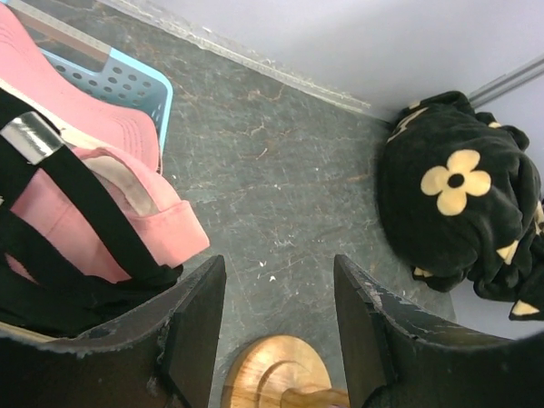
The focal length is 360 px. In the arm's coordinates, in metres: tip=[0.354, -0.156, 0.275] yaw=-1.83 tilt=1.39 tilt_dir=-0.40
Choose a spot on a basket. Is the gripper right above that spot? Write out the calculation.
Basket: pixel (125, 82)
Where the gripper would land: (107, 334)
Gap right in the image ≈ -0.048 m, ignoring height (the point only appears right of the landing spot because of the viewpoint)
Gap up in the image ≈ 0.237 m
Image right, in the arm's axes = (cos(yaw), sin(yaw)) = (cos(-1.83), sin(-1.83)) = (-0.256, -0.967)
Image up, in the arm's axes = (-sin(yaw), cos(yaw)) = (0.967, -0.256)
Move = gap right * image right + gap up * image up = -0.048 * (-0.256, -0.967) + 0.237 * (0.967, -0.256) = (0.241, -0.014) m
Goal = tip + move = (0.354, -0.156) + (0.241, -0.014) = (0.595, -0.170) m
Distance to move = sqrt(0.241^2 + (-0.014)^2) = 0.241 m
Lined up (within 0.02 m)? 0.241 >= 0.02, so no
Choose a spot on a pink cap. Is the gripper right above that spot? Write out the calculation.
Pink cap: pixel (91, 123)
Where the gripper would land: (107, 334)
Gap right in the image ≈ -0.068 m
Gap up in the image ≈ 0.173 m
Image right, in the arm's axes = (cos(yaw), sin(yaw)) = (cos(-1.83), sin(-1.83)) = (-0.256, -0.967)
Image up, in the arm's axes = (-sin(yaw), cos(yaw)) = (0.967, -0.256)
Move = gap right * image right + gap up * image up = -0.068 * (-0.256, -0.967) + 0.173 * (0.967, -0.256) = (0.185, 0.021) m
Goal = tip + move = (0.354, -0.156) + (0.185, 0.021) = (0.539, -0.135) m
Distance to move = sqrt(0.185^2 + 0.021^2) = 0.186 m
Lined up (within 0.02 m)? 0.186 >= 0.02, so no
